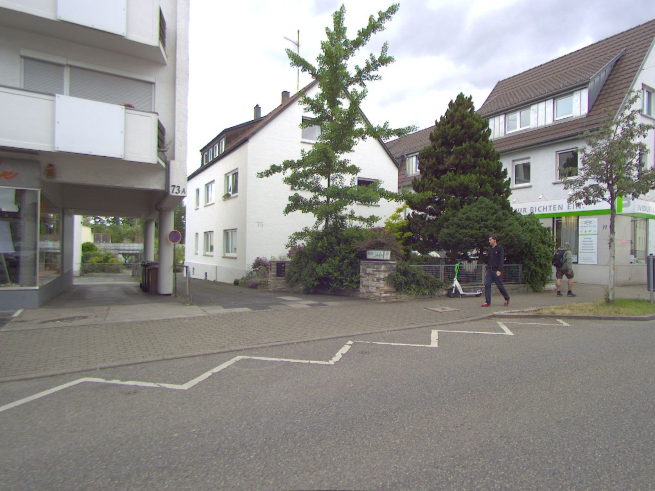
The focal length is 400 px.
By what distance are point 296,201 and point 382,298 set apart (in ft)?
14.2

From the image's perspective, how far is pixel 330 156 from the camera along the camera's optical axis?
1152cm

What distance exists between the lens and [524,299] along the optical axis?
38.1 feet

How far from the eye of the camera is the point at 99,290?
14.0 m

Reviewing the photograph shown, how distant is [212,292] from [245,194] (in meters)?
7.28

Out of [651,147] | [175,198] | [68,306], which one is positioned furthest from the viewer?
[651,147]

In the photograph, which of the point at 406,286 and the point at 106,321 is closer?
the point at 106,321

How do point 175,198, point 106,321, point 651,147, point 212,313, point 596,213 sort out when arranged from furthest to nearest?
point 651,147 > point 596,213 > point 175,198 > point 212,313 > point 106,321

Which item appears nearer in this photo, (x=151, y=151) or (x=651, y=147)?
(x=151, y=151)

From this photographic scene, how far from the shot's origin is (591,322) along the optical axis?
8.75 meters

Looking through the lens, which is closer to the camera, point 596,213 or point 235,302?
point 235,302

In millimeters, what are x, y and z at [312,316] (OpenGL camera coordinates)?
(-330, -1481, -8763)

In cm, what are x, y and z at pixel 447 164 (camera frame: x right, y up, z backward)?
(508, 329, -1709)

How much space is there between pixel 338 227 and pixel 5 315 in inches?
363

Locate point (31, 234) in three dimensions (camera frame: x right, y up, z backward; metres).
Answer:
(-6.74, 0.24, -9.24)

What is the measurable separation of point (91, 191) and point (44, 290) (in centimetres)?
498

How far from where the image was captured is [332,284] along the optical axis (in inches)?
492

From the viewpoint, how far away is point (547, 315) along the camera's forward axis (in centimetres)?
957

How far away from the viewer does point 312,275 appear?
1328 centimetres

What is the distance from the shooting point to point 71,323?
7454 mm

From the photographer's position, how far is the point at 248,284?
1705cm

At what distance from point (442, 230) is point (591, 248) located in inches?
338

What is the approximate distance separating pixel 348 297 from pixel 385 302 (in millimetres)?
1133
